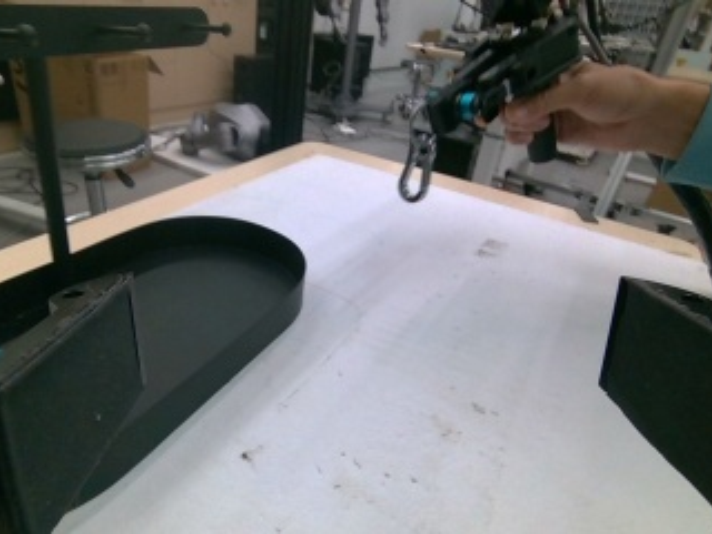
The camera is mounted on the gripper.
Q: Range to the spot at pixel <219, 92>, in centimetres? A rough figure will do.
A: 322
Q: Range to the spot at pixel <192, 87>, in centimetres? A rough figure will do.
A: 300
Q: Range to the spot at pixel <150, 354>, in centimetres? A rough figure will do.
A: 30
